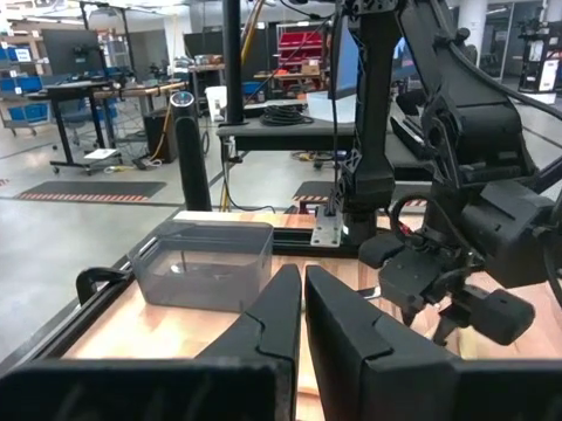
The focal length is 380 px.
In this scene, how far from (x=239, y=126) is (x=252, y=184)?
94.30 inches

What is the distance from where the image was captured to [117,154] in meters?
4.446

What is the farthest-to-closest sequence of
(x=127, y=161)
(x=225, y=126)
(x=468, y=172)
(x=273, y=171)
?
1. (x=127, y=161)
2. (x=273, y=171)
3. (x=225, y=126)
4. (x=468, y=172)

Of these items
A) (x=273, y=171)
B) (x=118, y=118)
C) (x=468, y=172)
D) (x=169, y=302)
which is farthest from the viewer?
(x=118, y=118)

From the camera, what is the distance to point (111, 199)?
348.0cm

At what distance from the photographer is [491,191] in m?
0.325

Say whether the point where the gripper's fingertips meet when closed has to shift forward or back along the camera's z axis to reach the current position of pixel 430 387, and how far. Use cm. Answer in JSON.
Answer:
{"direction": "back", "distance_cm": 6.9}

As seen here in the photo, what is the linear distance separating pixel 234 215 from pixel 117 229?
2.358 m

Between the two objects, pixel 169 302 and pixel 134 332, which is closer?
pixel 134 332

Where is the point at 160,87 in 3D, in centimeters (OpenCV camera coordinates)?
(-146.3, -150.2, 456.9)

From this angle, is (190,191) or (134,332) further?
(190,191)

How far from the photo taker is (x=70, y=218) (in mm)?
3115

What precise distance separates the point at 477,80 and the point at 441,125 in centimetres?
6.5

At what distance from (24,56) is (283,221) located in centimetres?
559.5

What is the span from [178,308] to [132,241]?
232.6 cm

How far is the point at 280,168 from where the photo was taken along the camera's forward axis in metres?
3.845

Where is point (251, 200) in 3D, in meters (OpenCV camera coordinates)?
(-0.245, -0.080, 3.077)

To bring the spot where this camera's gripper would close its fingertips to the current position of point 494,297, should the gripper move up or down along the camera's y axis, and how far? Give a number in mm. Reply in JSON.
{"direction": "down", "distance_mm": 67}

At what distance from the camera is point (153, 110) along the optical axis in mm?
4762

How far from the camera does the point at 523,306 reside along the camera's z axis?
369 millimetres

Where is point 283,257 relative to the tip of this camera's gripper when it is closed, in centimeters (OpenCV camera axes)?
(-0.2, 6.2, 55.1)

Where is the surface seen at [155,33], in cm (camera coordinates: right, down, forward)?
(-161.0, -226.5, 478.6)

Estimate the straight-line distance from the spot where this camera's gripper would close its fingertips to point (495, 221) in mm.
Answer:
263

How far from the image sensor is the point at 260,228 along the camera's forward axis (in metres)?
0.580

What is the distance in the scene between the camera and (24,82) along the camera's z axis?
4881 millimetres

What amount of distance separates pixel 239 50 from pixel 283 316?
1.022 m

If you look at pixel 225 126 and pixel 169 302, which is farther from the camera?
pixel 225 126
